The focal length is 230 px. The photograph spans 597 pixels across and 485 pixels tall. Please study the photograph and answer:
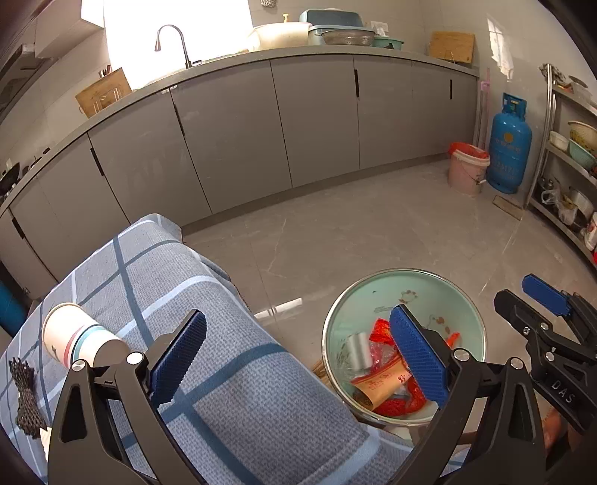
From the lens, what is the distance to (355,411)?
0.175m

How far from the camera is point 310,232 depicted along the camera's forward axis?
1016 millimetres

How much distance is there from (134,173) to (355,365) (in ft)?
3.513

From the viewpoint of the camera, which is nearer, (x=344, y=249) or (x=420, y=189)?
(x=344, y=249)

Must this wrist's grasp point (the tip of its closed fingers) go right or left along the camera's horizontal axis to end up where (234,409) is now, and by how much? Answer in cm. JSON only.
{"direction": "left", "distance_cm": 4.0}

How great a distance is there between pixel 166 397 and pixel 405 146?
150.9cm

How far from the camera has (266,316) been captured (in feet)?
2.427

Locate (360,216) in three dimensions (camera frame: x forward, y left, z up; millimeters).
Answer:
(1048, -304, 131)

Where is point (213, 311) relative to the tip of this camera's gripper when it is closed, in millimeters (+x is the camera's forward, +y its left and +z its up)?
(54, 71, -23)

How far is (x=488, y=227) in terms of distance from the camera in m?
0.864

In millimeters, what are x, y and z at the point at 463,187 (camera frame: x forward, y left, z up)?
(1051, -979, 335)

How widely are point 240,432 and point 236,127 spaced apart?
1.006m

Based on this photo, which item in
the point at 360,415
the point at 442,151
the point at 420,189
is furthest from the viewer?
the point at 442,151

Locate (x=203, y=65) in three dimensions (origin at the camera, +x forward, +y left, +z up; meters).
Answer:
(0.642, 0.360, 0.698)

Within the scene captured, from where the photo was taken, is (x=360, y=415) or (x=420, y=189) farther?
(x=420, y=189)

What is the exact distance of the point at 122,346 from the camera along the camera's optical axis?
13.4 cm

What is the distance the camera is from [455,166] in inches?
40.57

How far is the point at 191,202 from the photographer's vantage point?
1006 millimetres

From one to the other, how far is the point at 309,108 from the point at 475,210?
101.2 centimetres

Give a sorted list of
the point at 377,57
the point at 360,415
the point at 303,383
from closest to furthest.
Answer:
the point at 303,383, the point at 360,415, the point at 377,57

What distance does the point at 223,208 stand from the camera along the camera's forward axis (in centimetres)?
109.2

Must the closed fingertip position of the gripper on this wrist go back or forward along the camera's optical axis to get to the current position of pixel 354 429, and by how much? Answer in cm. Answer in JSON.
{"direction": "back", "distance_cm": 2.6}

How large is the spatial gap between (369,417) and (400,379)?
0.135m

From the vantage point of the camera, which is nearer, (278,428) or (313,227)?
(278,428)

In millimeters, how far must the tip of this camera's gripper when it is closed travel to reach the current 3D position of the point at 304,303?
651

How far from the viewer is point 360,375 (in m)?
0.313

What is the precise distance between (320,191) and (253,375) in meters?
1.182
